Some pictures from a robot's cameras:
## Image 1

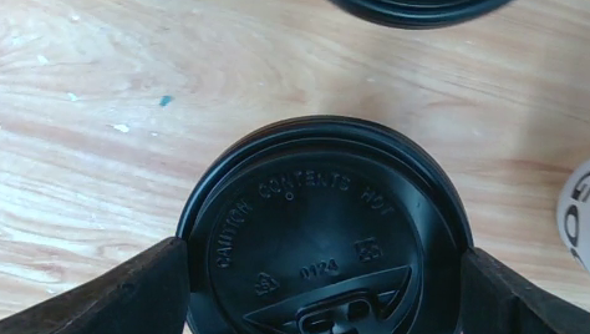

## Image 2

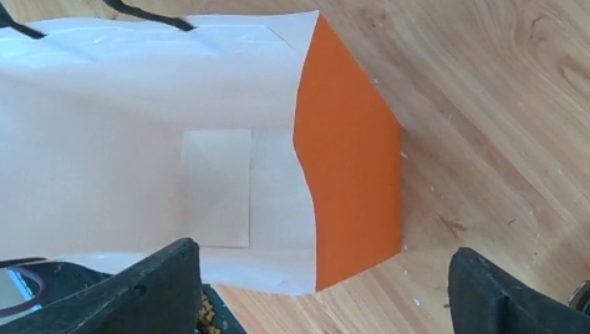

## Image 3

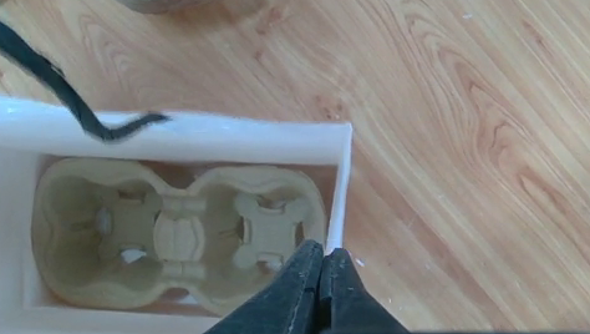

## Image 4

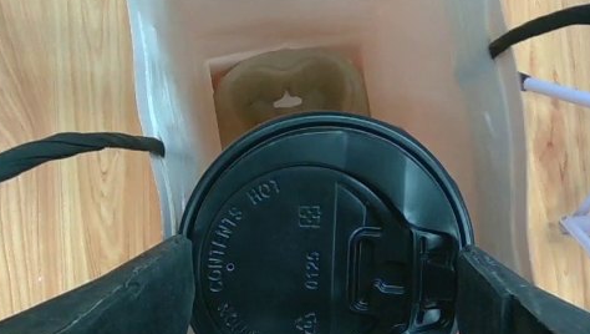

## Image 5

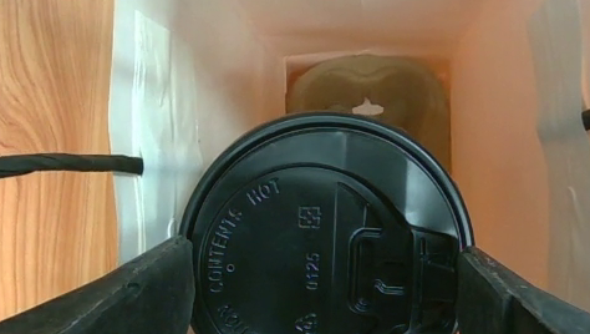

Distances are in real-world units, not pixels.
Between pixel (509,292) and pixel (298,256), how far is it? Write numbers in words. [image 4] six centimetres
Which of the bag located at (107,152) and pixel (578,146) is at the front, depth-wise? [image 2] the bag located at (107,152)
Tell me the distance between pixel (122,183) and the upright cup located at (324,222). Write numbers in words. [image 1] sixteen centimetres
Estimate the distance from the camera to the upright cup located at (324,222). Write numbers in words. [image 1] fourteen centimetres
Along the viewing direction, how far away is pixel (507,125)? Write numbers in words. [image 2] forty-three centimetres
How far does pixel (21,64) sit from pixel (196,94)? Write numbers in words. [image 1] eight centimetres
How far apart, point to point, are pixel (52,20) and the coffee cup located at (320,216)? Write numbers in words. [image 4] thirty-one centimetres
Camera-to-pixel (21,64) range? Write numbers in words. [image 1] twenty-six centimetres
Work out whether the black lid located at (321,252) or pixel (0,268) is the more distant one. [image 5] pixel (0,268)
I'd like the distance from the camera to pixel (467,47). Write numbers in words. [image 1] twenty-five centimetres
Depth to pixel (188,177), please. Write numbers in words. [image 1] twenty-seven centimetres
